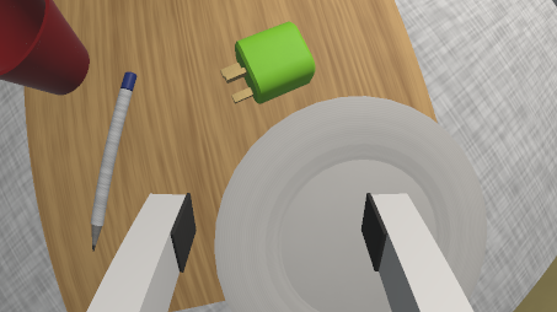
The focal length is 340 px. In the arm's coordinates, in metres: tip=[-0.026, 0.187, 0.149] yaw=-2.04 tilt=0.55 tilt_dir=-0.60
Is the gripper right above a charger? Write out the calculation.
Charger: pixel (271, 63)
Spot straight below the gripper: (264, 200)
Offset right in the picture ≈ 0.003 m
Offset up in the picture ≈ 0.092 m
Picture right, in the arm's axes = (cos(yaw), sin(yaw)) = (cos(-2.04), sin(-2.04)) = (-0.452, -0.892)
Picture up, in the arm's axes = (-sin(yaw), cos(yaw)) = (0.892, -0.452)
Move = offset right × picture right + offset up × picture up = 0.003 × (-0.452, -0.892) + 0.092 × (0.892, -0.452) = (0.081, -0.044) m
Target = tip + move = (-0.026, 0.187) + (0.081, -0.044) = (0.055, 0.143) m
Length of the move = √(0.081² + (-0.044)²) = 0.092 m
Lined up (within 0.02 m)? 0.092 ≥ 0.02, so no
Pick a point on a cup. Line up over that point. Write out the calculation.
Cup: pixel (16, 32)
Spot straight below the gripper: (264, 200)
Offset right in the picture ≈ -0.203 m
Offset up in the picture ≈ 0.124 m
Picture right, in the arm's axes = (cos(yaw), sin(yaw)) = (cos(-2.04), sin(-2.04)) = (-0.452, -0.892)
Picture up, in the arm's axes = (-sin(yaw), cos(yaw)) = (0.892, -0.452)
Move = offset right × picture right + offset up × picture up = -0.203 × (-0.452, -0.892) + 0.124 × (0.892, -0.452) = (0.202, 0.125) m
Target = tip + move = (-0.026, 0.187) + (0.202, 0.125) = (0.176, 0.312) m
Length of the move = √(0.202² + 0.125²) = 0.238 m
Lined up already (within 0.02 m)? 0.238 ≥ 0.02, so no
